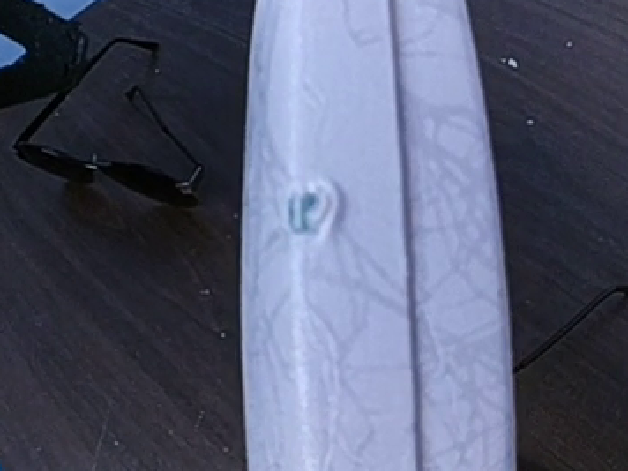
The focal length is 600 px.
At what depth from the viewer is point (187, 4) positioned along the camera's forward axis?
1.563 ft

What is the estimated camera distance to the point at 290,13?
0.216ft

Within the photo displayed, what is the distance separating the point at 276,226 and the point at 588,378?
0.249m

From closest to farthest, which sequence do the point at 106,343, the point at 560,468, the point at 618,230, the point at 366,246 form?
the point at 366,246, the point at 560,468, the point at 618,230, the point at 106,343

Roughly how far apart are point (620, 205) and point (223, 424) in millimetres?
244

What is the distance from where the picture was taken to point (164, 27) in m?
0.466

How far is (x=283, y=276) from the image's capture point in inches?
2.40

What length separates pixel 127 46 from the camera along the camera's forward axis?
0.460 m

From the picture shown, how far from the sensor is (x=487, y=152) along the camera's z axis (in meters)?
0.066

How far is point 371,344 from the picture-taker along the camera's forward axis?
59mm

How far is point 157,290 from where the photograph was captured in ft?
1.086

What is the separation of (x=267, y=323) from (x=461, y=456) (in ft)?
0.081

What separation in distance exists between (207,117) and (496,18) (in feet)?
0.719

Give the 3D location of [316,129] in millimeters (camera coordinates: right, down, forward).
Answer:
(0, -11, 62)

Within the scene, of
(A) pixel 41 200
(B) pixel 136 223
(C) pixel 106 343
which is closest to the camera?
(C) pixel 106 343

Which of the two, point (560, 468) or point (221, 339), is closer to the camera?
point (560, 468)

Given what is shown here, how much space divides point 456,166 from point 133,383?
27.7 cm

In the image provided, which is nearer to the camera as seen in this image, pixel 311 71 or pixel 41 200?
pixel 311 71

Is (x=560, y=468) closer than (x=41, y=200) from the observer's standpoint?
Yes

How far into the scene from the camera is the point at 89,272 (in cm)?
34.7

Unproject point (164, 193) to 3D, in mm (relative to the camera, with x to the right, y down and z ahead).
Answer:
(-85, -24, 336)

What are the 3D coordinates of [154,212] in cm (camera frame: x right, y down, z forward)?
(-9.9, -1.4, 36.1)

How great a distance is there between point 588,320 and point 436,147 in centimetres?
24.9
